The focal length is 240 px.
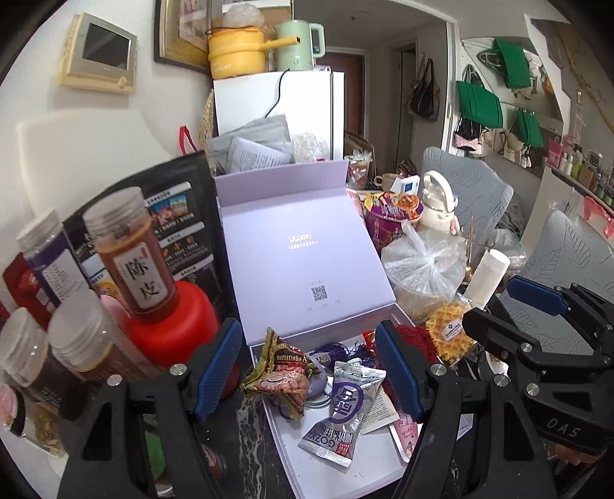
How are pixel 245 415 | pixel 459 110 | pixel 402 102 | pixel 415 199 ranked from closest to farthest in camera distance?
pixel 245 415 → pixel 415 199 → pixel 459 110 → pixel 402 102

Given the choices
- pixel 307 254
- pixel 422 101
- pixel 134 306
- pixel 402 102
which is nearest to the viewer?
pixel 134 306

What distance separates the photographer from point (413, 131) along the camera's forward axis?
203.5 centimetres

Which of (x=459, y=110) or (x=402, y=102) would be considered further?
(x=402, y=102)

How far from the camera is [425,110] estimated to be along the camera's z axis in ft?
5.172

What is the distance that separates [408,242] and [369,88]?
359.6cm

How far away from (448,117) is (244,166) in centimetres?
178.6

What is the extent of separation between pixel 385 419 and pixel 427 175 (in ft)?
1.558

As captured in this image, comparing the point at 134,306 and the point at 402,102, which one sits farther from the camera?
the point at 402,102

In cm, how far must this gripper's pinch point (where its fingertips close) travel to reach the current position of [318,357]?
19.7

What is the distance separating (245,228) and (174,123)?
0.533 metres

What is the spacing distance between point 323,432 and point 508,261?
0.383m

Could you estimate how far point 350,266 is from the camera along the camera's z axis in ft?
1.130

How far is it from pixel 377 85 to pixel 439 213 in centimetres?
327.6

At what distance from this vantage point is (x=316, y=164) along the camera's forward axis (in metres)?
0.363

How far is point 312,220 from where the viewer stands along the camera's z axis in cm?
37.0

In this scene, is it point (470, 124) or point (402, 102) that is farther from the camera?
point (402, 102)

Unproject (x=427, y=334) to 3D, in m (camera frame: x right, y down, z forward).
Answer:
(0.153, 0.094, 0.257)

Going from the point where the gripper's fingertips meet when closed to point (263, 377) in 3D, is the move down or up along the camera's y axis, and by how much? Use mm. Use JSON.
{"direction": "down", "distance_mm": 92}

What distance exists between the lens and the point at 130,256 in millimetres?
149

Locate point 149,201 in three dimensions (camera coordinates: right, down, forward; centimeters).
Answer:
(-18.3, -6.8, 22.6)

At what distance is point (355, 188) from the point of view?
76.1 cm

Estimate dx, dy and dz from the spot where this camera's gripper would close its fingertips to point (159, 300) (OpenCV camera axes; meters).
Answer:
(-0.134, 0.002, 0.054)

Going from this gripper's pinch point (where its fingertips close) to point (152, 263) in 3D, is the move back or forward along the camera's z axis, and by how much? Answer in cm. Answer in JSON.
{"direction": "forward", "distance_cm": 3.9}

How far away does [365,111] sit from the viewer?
3.075 meters

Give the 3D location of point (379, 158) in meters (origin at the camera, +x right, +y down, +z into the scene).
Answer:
(1.091, -1.496, 3.147)

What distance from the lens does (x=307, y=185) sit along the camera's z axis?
0.387 metres
